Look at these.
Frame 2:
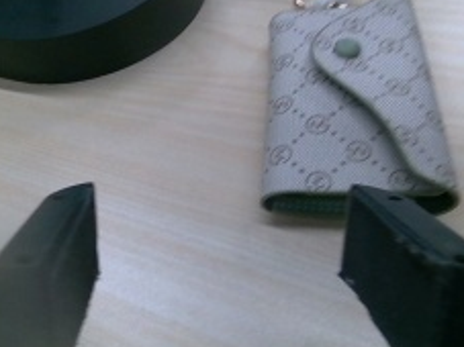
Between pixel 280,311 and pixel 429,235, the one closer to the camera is pixel 429,235.
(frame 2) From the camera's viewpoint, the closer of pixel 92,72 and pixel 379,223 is pixel 379,223.
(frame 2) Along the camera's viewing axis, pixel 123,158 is 19.6 cm out.
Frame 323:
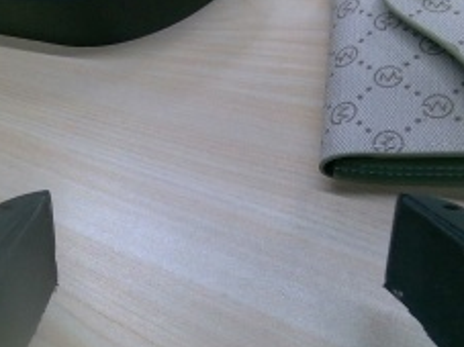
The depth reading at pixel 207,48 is 20.5 cm.
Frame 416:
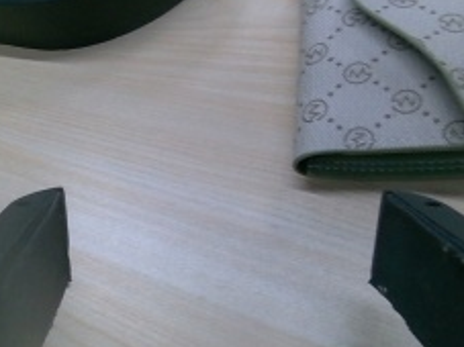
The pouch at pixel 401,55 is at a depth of 15.0 cm.
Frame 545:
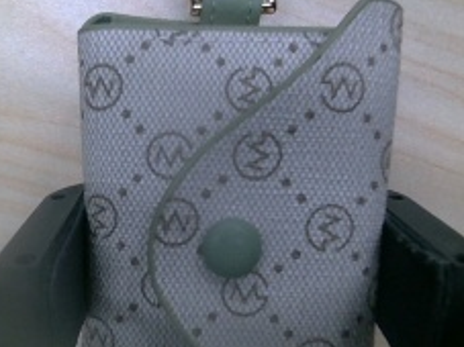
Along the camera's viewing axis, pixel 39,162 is 11.2 cm out.
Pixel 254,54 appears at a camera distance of 7.5 cm.
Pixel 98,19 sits 7.7 cm from the camera.
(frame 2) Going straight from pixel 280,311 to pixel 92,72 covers 15.2 cm.
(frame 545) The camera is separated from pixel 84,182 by 7.9 cm.
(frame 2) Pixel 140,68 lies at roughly 23.0 cm from the camera.
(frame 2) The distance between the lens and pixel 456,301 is 7.0 cm.
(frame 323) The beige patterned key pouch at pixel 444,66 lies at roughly 14.9 cm from the camera.
